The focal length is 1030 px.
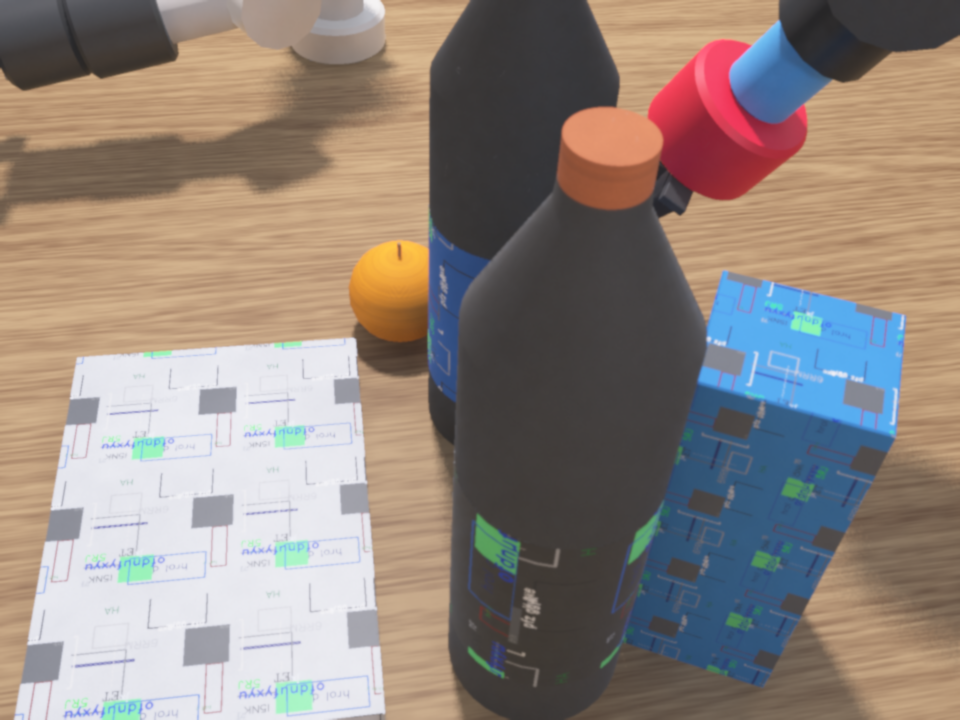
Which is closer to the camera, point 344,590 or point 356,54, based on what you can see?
point 344,590

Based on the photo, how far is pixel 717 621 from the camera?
0.49 meters

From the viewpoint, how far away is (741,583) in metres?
0.47

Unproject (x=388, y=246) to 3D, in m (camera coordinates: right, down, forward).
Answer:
(-0.058, -0.072, 0.652)

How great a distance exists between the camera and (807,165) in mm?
830

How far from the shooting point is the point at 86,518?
1.799ft

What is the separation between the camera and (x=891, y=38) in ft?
1.51

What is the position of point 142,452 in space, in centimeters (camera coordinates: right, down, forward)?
(-19.0, 5.2, 58.0)

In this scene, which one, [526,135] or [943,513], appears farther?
[943,513]

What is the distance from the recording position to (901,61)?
94.7 cm

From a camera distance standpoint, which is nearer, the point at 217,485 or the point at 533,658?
the point at 533,658

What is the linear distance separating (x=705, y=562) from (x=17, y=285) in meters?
0.50

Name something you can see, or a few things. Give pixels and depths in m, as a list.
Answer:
- box (767, 472): 0.409 m

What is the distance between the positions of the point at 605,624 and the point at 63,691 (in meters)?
0.26

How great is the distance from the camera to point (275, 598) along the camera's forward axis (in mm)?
520

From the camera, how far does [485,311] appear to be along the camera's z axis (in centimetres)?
34.6

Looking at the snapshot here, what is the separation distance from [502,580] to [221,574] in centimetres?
18.0

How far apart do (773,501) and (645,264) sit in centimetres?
14.7
